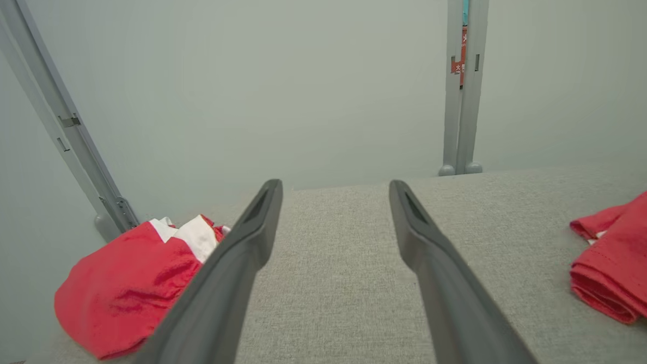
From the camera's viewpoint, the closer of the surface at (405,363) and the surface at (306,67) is the surface at (405,363).
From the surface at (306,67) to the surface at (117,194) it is 692 millimetres.
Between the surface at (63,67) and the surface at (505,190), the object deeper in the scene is the surface at (63,67).
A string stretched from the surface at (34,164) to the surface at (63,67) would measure 262 millimetres.
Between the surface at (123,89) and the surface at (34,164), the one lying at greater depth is the surface at (123,89).
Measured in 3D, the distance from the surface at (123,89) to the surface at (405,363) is 813 millimetres.
